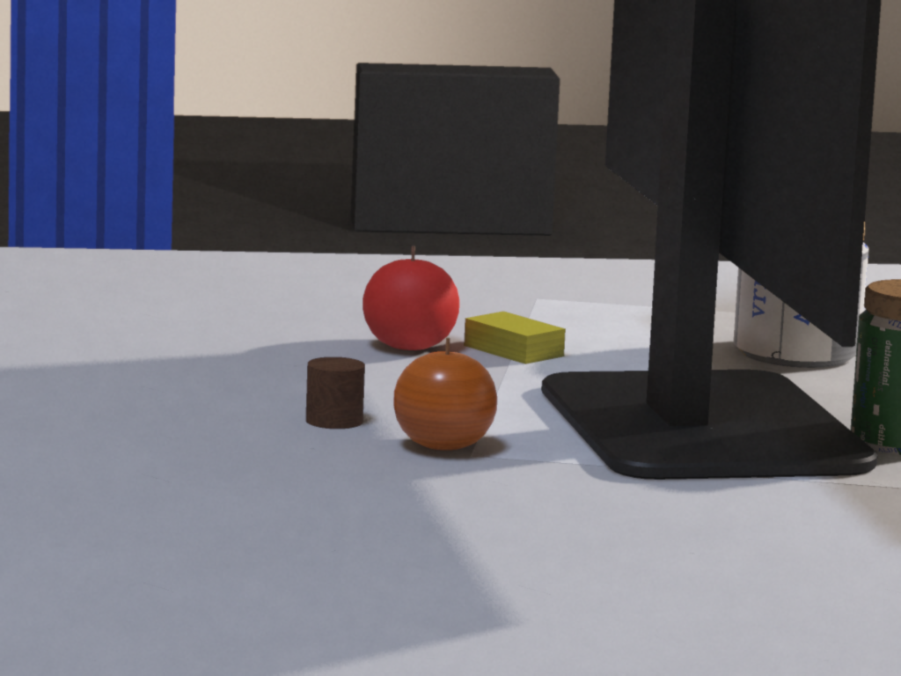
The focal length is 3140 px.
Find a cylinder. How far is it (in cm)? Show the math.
Location: (335, 393)
Opposite edges: (334, 428), (336, 356)
Apparent size = √((336 - 334)² + (428 - 356)²) = 72 px
True size ≈ 4.6 cm
Distance = focal length · true size / apparent size = 3140 · 4.6 / 72 = 200.6 cm
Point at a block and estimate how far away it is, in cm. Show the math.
Location: (515, 337)
Opposite edges: (465, 323), (564, 351)
Apparent size = √((564 - 465)² + (351 - 323)²) = 103 px
True size ≈ 7.2 cm
Distance = focal length · true size / apparent size = 3140 · 7.2 / 103 = 219.5 cm
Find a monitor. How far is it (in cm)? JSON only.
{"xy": [748, 202], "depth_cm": 188.4}
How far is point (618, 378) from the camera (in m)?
2.07
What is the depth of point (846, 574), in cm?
171.9
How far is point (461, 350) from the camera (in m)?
2.17
